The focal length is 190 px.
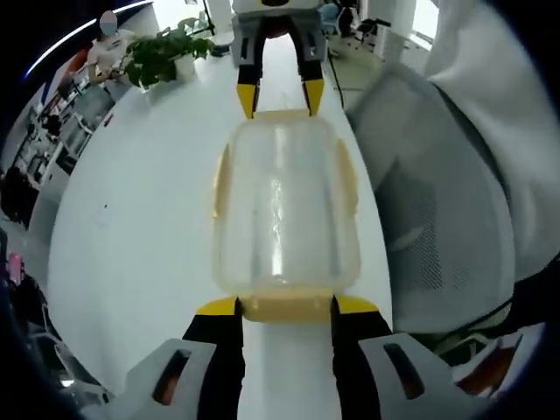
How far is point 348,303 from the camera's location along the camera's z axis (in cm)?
9.2

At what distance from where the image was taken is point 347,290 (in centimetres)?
21.9

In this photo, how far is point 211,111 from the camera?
39.5cm

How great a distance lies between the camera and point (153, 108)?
465 mm

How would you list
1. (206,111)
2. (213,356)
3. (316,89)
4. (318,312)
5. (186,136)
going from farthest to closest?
(206,111) → (186,136) → (316,89) → (318,312) → (213,356)

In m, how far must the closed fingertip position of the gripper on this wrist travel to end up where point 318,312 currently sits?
0.034

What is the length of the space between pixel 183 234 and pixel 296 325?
21.5cm

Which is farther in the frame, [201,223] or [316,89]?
[201,223]

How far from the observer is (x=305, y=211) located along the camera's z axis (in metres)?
0.198

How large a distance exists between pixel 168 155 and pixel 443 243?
523 mm

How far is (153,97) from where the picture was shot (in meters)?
0.514

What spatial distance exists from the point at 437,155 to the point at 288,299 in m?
0.265

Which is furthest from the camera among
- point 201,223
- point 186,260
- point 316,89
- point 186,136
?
point 186,136

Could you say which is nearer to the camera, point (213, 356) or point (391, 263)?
point (213, 356)

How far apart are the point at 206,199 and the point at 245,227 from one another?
130mm

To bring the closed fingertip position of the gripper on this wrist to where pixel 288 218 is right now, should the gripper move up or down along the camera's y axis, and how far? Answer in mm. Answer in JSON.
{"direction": "up", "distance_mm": 43}

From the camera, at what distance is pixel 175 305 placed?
0.714ft

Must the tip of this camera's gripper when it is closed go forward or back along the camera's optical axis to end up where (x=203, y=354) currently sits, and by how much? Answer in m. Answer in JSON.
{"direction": "back", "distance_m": 0.075}

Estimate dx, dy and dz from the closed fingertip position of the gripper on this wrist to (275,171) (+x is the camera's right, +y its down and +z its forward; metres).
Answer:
(-0.009, -0.096, 0.091)

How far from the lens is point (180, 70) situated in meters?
0.456

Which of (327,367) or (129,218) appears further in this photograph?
(129,218)

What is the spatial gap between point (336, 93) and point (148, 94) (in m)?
0.801

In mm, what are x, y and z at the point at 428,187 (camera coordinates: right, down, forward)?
(205, -33, 206)

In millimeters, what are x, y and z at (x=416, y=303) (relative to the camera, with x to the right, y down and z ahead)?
(181, 127, 185)

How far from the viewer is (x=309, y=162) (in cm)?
21.9

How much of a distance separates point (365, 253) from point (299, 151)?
16.4 centimetres

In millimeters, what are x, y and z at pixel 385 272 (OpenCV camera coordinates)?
(142, 87, 224)
